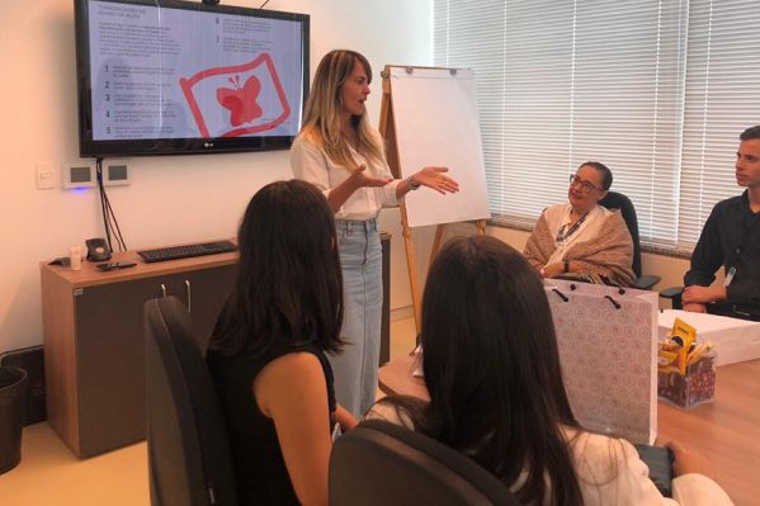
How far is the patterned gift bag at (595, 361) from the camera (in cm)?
143.7
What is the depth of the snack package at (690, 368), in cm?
164.5
